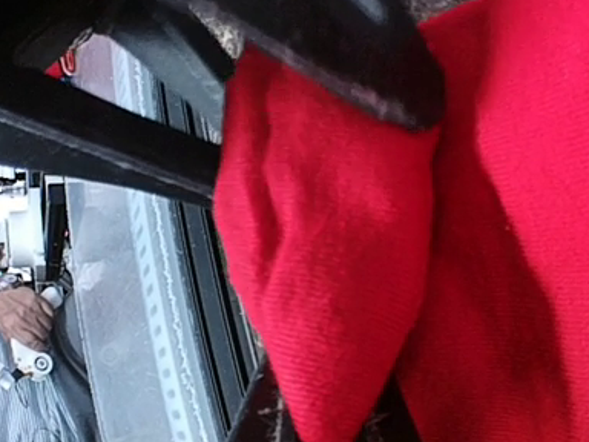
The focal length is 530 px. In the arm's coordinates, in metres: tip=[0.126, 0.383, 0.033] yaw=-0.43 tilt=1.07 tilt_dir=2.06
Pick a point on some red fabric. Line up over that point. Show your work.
Red fabric: pixel (582, 266)
Where the gripper would land: (401, 353)
Gap right in the picture ~ 0.031 m
Gap up in the picture ~ 0.019 m
Picture right, in the arm's axes = (cos(yaw), sin(yaw)) = (cos(-0.43), sin(-0.43)) = (0.909, -0.417)
Picture up, in the arm's axes = (-sin(yaw), cos(yaw)) = (0.417, 0.909)
Move = gap right * picture right + gap up * picture up = 0.031 * (0.909, -0.417) + 0.019 * (0.417, 0.909) = (0.036, 0.004) m
New position = tip + move = (0.126, 0.383) + (0.036, 0.004) = (0.162, 0.387) m
Length of the move = sqrt(0.036**2 + 0.004**2) = 0.036 m
Already lined up (within 0.02 m)? 0.036 >= 0.02, so no
